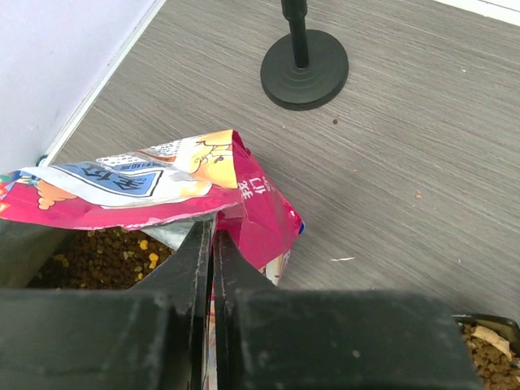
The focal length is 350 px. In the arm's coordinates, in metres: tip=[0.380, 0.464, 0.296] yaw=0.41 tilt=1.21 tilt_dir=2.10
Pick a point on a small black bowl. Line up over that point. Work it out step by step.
Small black bowl: at (487, 321)
Where the gripper would land: (212, 235)
Offset right in the picture ≈ 0.171 m
Offset up in the picture ≈ -0.038 m
Picture right, in the arm's axes = (cos(yaw), sin(yaw)) = (cos(0.41), sin(0.41)) = (0.917, 0.399)
Picture up, in the arm's axes = (-sin(yaw), cos(yaw)) = (-0.399, 0.917)
Move = offset right × picture right + offset up × picture up = 0.171 × (0.917, 0.399) + (-0.038) × (-0.399, 0.917) = (0.172, 0.033) m
Goal = tip + move = (0.380, 0.464) + (0.172, 0.033) = (0.552, 0.497) m
Length of the move = √(0.172² + 0.033²) = 0.175 m
Lined up before moving (within 0.02 m)? 0.175 ≥ 0.02, so no
